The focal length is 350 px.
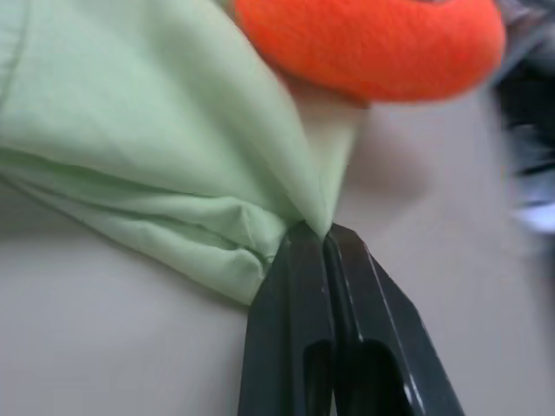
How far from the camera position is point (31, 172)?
80 millimetres

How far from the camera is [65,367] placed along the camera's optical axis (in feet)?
0.233

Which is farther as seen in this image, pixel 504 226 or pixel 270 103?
pixel 504 226

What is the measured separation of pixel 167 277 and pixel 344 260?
0.044m

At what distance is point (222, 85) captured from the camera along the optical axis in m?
0.089

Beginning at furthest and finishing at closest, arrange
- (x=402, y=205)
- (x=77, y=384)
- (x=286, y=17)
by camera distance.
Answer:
(x=402, y=205) → (x=286, y=17) → (x=77, y=384)

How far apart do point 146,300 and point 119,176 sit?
3.1 centimetres

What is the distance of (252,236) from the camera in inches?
3.33

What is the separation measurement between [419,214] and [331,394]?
0.299 ft

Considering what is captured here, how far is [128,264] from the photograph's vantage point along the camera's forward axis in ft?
0.275

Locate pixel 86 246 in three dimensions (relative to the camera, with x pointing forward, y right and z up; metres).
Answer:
(0.083, -0.046, -0.009)

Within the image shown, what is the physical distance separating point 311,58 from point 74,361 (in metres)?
0.096

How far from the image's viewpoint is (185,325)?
8.1 cm

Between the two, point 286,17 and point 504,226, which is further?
point 504,226

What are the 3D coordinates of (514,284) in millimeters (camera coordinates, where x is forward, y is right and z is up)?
(133, 92, -30)

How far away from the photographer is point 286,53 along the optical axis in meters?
0.100

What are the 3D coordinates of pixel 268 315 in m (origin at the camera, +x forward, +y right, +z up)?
(0.062, -0.002, -0.019)

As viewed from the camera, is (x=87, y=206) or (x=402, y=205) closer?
(x=87, y=206)

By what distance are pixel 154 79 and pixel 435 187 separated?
0.118 metres

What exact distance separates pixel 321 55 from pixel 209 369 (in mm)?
87

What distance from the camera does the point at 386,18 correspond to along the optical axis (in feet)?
0.309

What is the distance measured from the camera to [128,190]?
0.085 m

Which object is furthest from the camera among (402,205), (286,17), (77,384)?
(402,205)
